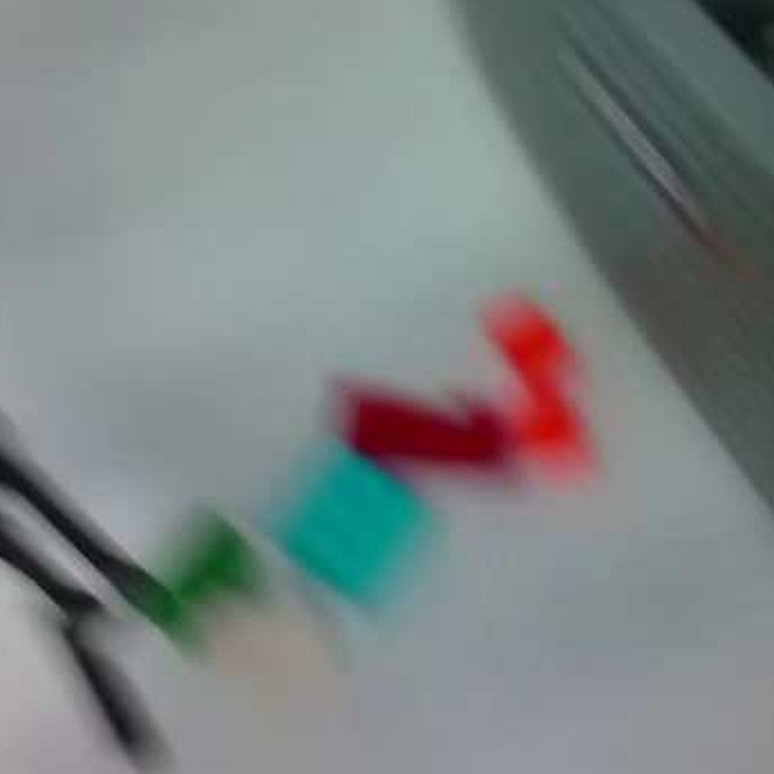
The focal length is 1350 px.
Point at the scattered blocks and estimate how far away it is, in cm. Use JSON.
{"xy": [388, 482], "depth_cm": 39.2}
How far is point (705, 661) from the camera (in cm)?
35.2
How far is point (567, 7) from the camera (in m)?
0.294
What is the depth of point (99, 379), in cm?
43.0
